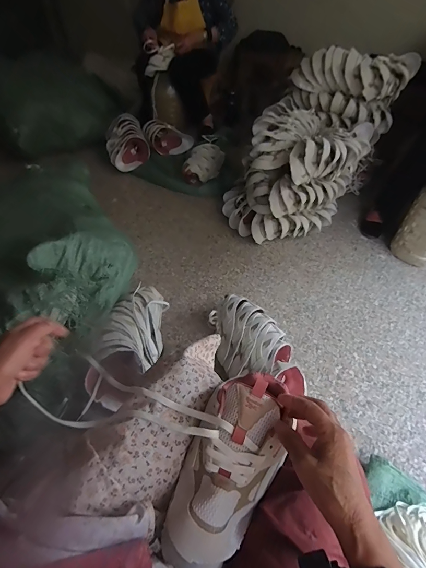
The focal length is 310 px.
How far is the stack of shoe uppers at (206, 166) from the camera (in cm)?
161.5
